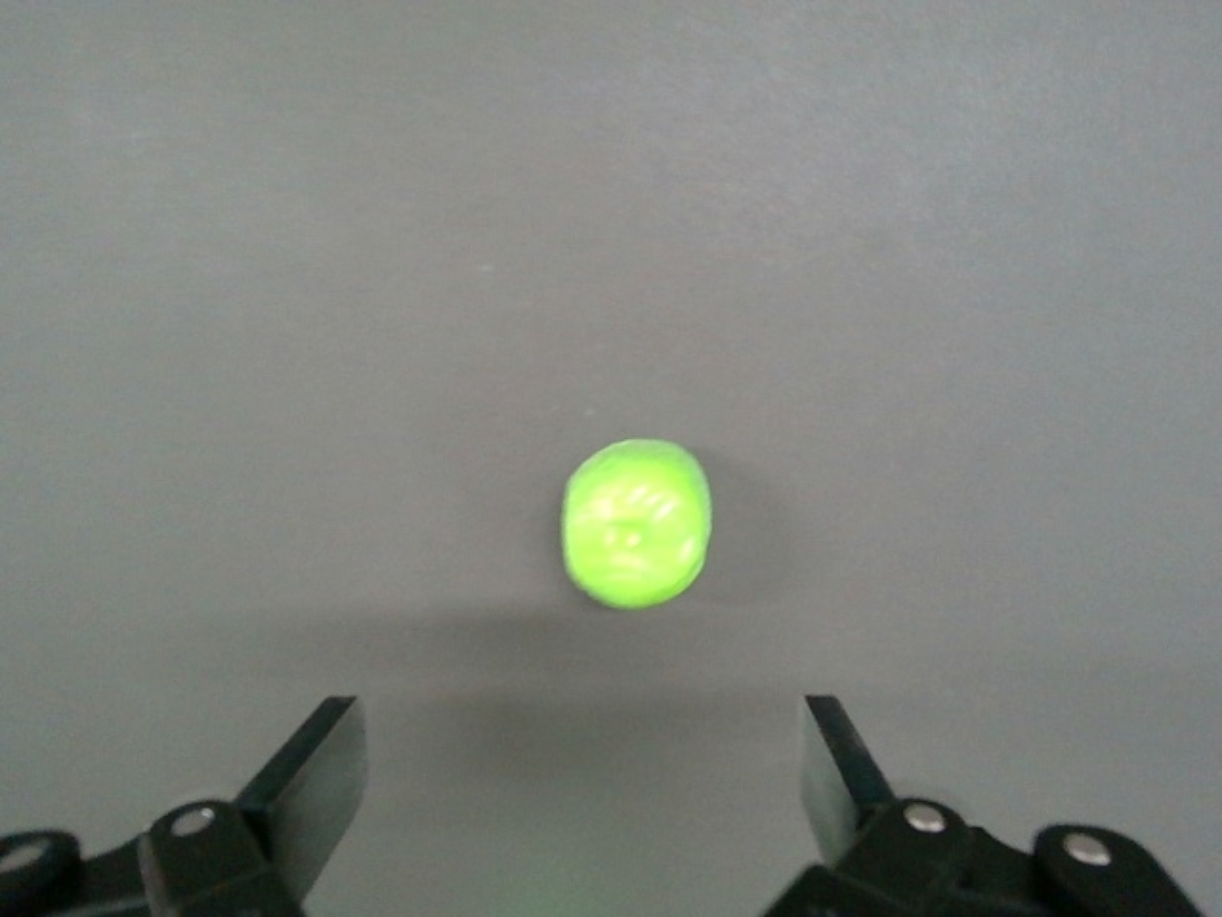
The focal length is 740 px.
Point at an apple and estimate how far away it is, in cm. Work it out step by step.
Pixel: (638, 524)
Endpoints: (562, 524), (713, 524)
Apparent span = 713 − 562 = 151 px
Actual span ≈ 6.4 cm
Distance from the camera = focal length × actual span / apparent span = 740 × 6.4 / 151 = 31.4 cm
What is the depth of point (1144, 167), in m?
0.331
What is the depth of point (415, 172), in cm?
35.4
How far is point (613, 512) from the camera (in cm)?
30.0
